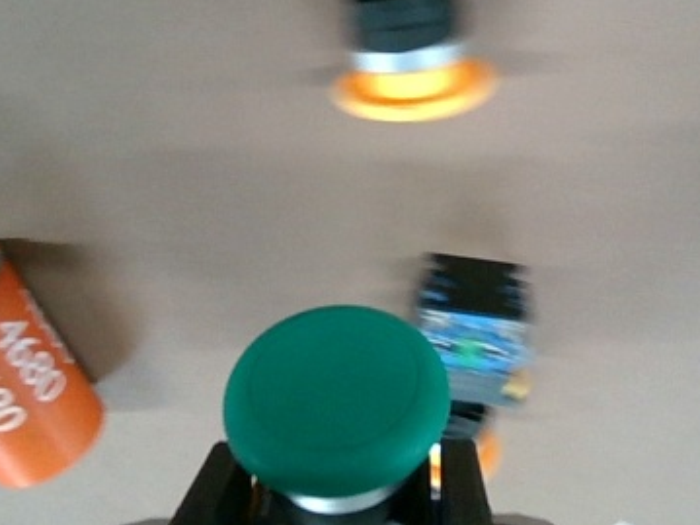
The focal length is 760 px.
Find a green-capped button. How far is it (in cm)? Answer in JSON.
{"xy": [336, 406], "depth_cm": 12.2}
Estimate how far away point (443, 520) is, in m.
0.14
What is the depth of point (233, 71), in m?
0.22
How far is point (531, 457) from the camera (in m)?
0.31
